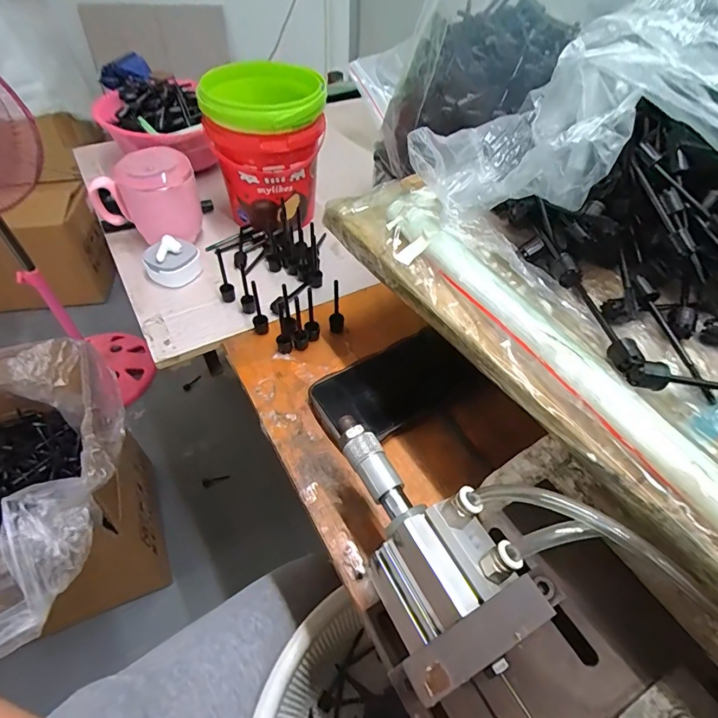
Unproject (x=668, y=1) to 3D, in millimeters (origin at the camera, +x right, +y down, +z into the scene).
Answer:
(153, -177, 216)

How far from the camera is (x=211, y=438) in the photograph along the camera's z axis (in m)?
1.082

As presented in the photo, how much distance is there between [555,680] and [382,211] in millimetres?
318

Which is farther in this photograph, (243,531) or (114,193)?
(243,531)

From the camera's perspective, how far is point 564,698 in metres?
0.230

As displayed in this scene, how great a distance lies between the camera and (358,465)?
0.915 feet

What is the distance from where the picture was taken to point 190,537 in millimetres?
1044

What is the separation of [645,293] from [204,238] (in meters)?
0.463

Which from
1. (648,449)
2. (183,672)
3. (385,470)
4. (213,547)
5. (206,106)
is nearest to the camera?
(648,449)

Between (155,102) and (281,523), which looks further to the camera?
(281,523)

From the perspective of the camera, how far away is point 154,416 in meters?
1.191

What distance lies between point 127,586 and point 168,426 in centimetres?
39.2

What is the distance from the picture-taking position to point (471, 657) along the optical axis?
0.190 m

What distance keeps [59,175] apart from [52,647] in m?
1.231

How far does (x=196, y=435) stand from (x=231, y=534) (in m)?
0.256

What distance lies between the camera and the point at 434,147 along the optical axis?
0.274 meters

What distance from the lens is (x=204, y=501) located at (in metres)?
1.060

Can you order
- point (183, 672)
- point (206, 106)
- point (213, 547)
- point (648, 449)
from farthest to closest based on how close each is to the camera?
point (213, 547), point (206, 106), point (183, 672), point (648, 449)

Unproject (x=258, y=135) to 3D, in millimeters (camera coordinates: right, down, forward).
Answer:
(-103, -228, 445)

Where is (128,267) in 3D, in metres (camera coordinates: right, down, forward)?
(-0.269, -0.107, 0.510)

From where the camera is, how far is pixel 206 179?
24.85 inches

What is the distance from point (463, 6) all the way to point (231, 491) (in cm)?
102.1

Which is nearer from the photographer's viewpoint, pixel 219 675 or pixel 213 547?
pixel 219 675
